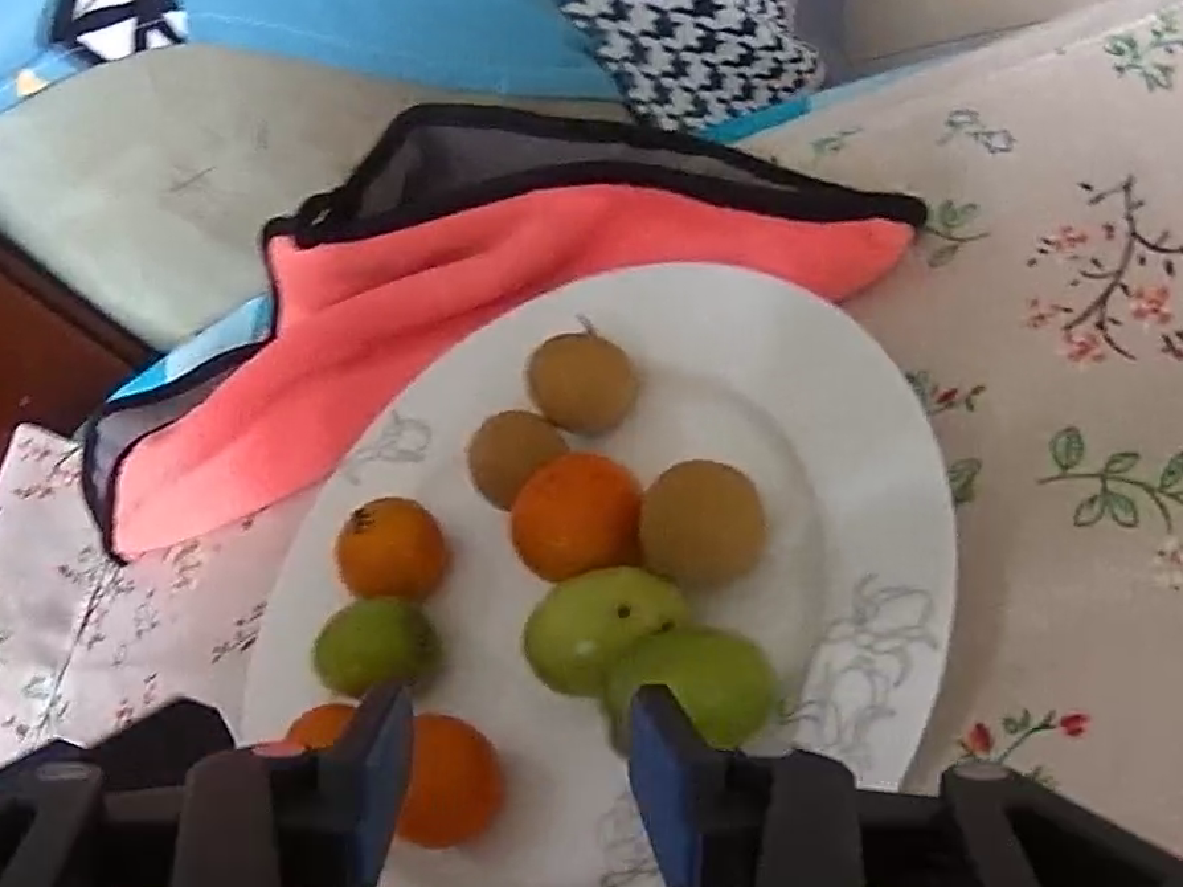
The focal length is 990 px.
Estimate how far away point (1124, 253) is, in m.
0.199
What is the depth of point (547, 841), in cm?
21.4
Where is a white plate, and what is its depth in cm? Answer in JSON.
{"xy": [756, 376], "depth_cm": 23.7}
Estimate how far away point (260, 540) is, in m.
0.355
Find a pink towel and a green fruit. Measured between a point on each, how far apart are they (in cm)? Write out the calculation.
Pink towel: at (365, 315), depth ~ 32.5 cm
Green fruit: at (615, 609), depth ~ 20.6 cm
Offset across the image ~ 10.8 cm
Depth offset = 32.5 - 20.6 = 11.9 cm
Straight-line distance = sqrt(offset across the image**2 + depth offset**2) = sqrt(10.8**2 + 11.9**2) = 16.1 cm
